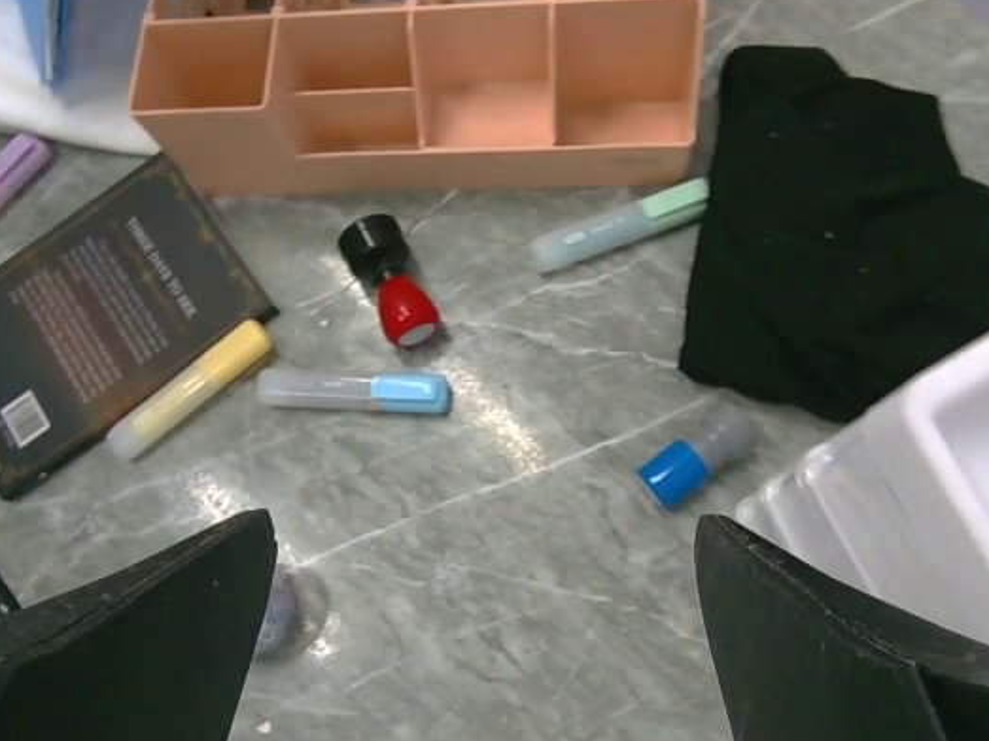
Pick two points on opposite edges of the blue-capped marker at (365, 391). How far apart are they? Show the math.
True size ≈ 12.0 cm
Edges: (257, 389), (448, 394)
Size in the image = √((448 - 257)² + (394 - 389)²) = 191 px
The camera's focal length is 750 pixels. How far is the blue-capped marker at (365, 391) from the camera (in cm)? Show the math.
Distance = focal length · true size / size in the image = 750 · 12.0 / 191 = 47.1 cm
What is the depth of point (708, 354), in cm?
42.8
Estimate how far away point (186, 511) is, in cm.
45.7
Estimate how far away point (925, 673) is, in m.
0.07
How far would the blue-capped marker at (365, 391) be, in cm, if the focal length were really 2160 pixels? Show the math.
Distance = focal length · true size / size in the image = 2160 · 12.0 / 191 = 135.7 cm
